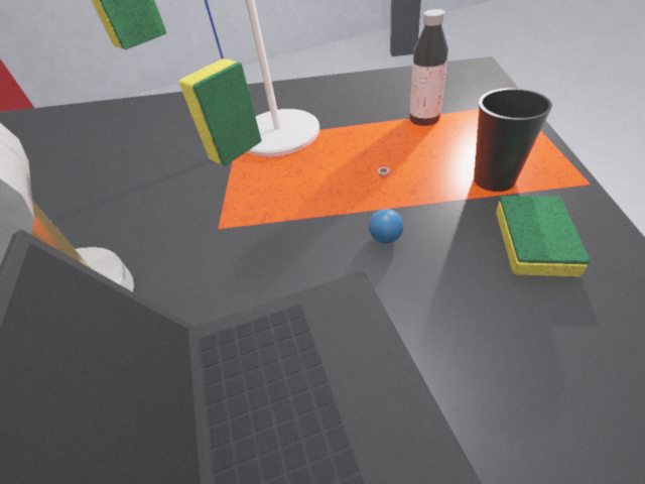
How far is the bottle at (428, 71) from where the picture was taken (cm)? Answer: 58.6
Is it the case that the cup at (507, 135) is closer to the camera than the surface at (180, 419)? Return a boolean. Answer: false
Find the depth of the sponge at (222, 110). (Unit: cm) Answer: 42.4
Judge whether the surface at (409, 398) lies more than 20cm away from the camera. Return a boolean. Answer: true
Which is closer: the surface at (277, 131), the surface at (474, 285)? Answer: surface at (474, 285)
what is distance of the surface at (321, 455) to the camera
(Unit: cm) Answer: 29.8
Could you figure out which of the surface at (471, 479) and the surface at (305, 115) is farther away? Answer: surface at (305, 115)
